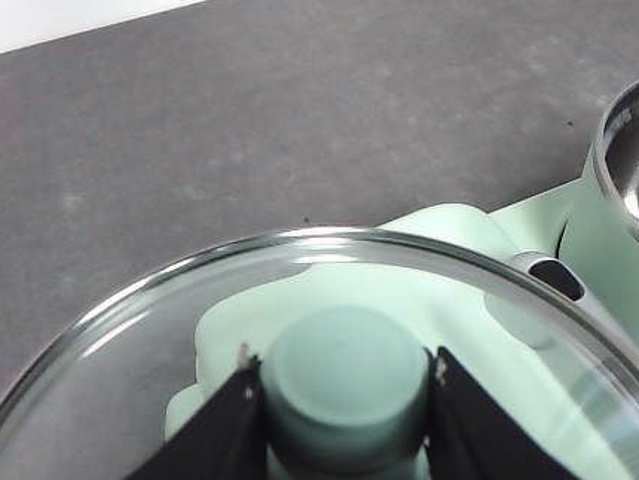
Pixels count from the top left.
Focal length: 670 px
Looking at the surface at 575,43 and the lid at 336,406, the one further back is the surface at 575,43.
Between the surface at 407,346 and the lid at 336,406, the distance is 0.017 m.
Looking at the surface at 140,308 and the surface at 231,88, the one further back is the surface at 231,88.
